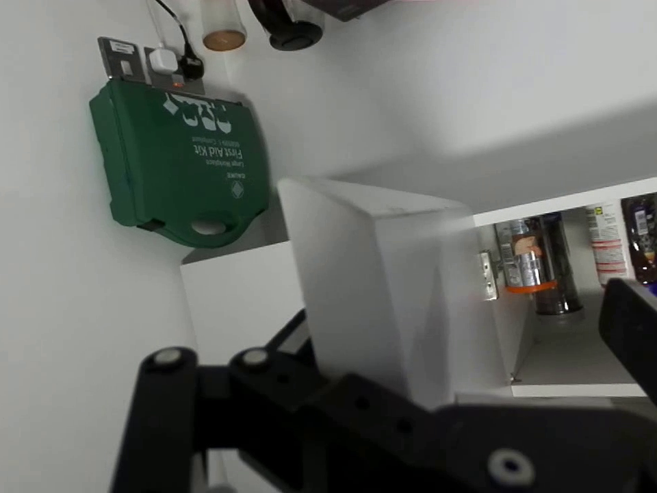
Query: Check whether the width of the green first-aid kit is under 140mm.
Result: no
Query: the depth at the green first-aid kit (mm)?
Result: 900mm
